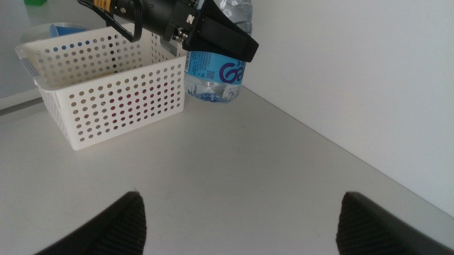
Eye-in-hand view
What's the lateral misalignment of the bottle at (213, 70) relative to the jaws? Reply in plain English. In the left-right direction, the bottle at (213, 70) is displaced from the claw by 2.0 centimetres left.
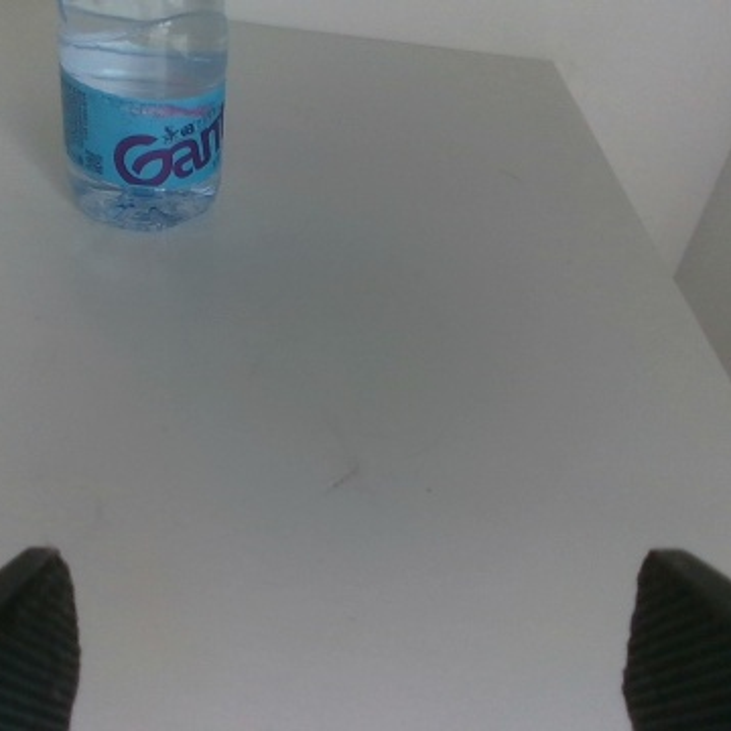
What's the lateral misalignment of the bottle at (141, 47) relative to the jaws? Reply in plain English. In the left-right direction, the bottle at (141, 47) is displaced from the claw by 7.0 centimetres left.
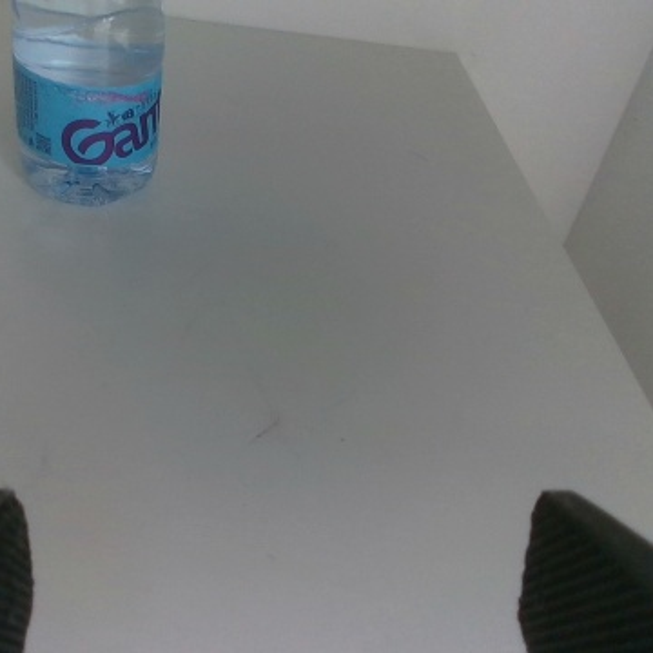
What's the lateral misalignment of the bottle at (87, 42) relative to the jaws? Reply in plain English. In the left-right direction, the bottle at (87, 42) is displaced from the claw by 7.0 centimetres left.
